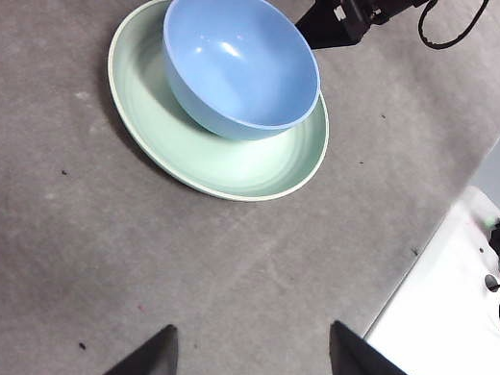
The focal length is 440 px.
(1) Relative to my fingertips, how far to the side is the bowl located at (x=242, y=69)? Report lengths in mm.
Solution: Left by 13mm
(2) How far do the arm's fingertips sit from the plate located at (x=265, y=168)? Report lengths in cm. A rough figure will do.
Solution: Approximately 28cm
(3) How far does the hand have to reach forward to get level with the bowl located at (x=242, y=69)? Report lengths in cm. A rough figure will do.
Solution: Approximately 34cm
